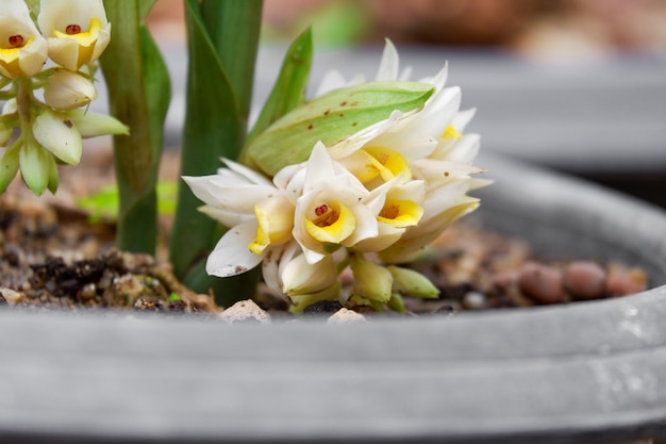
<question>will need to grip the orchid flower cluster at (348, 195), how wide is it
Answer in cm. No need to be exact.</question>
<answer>7 cm</answer>
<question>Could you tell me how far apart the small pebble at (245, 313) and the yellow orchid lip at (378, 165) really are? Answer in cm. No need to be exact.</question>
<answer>5 cm</answer>
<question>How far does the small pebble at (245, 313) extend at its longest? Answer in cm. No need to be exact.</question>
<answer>1 cm</answer>
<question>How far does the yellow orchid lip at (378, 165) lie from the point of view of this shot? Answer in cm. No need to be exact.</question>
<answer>35 cm</answer>
